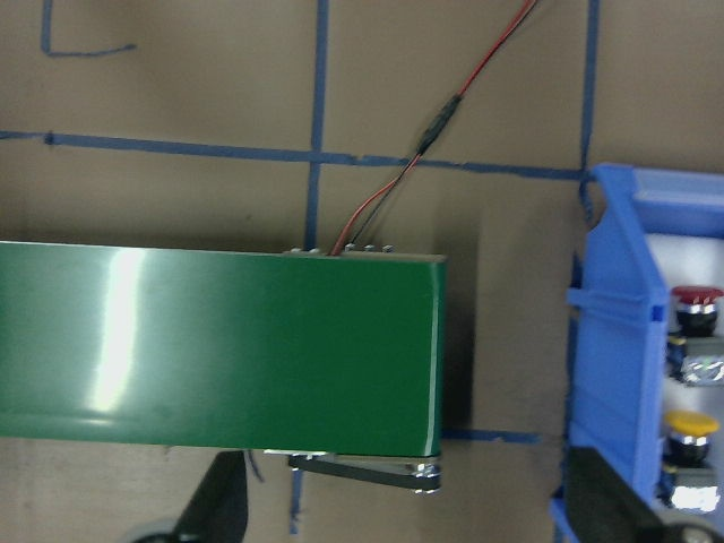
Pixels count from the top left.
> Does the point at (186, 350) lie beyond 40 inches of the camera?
No
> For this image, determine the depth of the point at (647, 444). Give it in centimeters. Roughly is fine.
33 centimeters
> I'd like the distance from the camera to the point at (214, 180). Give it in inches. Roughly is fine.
18 inches
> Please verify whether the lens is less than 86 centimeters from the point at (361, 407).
Yes
